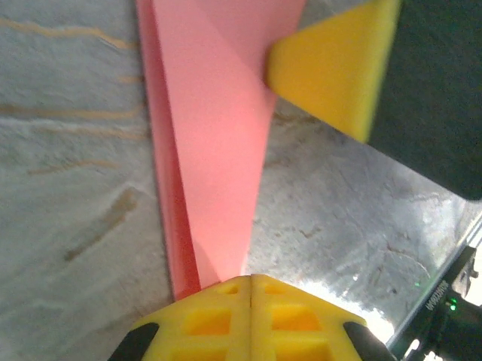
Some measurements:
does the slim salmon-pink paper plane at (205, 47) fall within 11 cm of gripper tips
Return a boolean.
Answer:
True
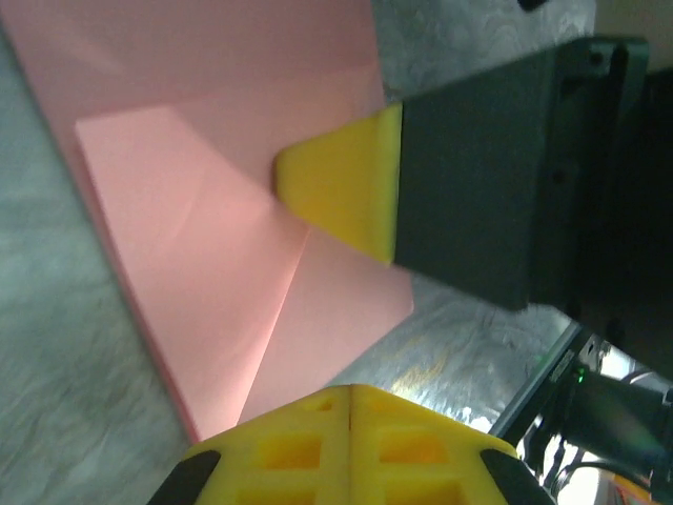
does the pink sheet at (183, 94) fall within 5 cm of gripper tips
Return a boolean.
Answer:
False
